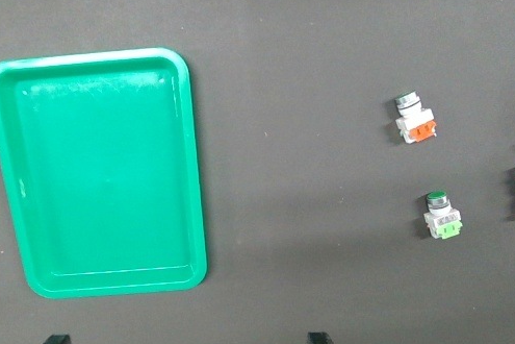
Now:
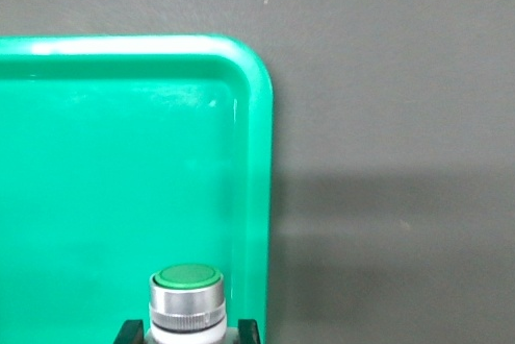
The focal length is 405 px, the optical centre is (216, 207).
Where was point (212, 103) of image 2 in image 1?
[161, 80]
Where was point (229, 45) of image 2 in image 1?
[166, 51]
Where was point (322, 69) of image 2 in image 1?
[213, 59]
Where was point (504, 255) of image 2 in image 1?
[316, 145]
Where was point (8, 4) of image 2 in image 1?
[51, 38]
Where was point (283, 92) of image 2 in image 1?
[196, 72]
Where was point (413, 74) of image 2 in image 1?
[257, 58]
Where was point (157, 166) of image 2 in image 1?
[136, 116]
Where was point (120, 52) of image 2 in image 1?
[113, 59]
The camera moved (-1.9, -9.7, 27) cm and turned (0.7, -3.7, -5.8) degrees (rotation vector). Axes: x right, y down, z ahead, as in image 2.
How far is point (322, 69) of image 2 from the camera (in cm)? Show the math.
Match in image 1: (213, 59)
Lens distortion: small
Without the rotation = (213, 59) rotated by (-0.7, 3.7, 5.8) degrees = (254, 66)
Shift in x = 254 − 322 = -68 px
Pixels from centre = 254 − 216 = 38 px
Depth = (focal length × move right − pixels from centre × move ahead) / shift = (405 × (-1.9) − 38 × 27) / (-68) = (-769.5 − 1026) / (-68) = -1795.5 / (-68) = 26.4 cm
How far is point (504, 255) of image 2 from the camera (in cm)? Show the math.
Match in image 1: (316, 145)
Lens distortion: small
Without the rotation = (316, 145) rotated by (-0.7, 3.7, 5.8) degrees = (350, 161)
Shift in x = 350 − 504 = -154 px
Pixels from centre = 350 − 216 = 134 px
Depth = (focal length × move right − pixels from centre × move ahead) / shift = (405 × (-1.9) − 134 × 27) / (-154) = (-769.5 − 3618) / (-154) = -4387.5 / (-154) = 28.5 cm
